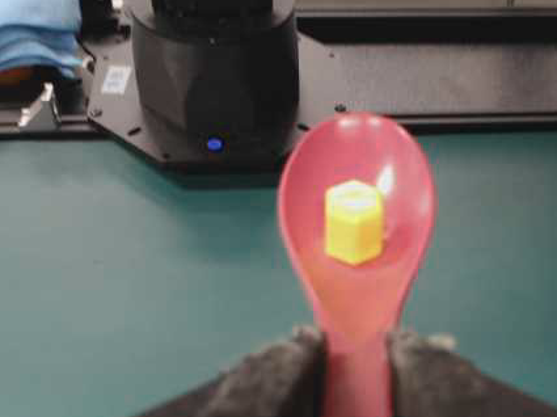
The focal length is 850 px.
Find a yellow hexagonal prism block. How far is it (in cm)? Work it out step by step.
Pixel: (353, 219)
Edges: (325, 222), (383, 222)
Size in the image = 383 - 325 = 58 px
True size: about 1.3 cm
Distance from the camera = focal length * true size / size in the image = 850 * 1.3 / 58 = 19.1 cm
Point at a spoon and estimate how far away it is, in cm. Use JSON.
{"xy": [355, 300], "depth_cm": 18.3}
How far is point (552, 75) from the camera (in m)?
0.724
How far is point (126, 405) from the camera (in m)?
0.497
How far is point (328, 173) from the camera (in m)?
0.213
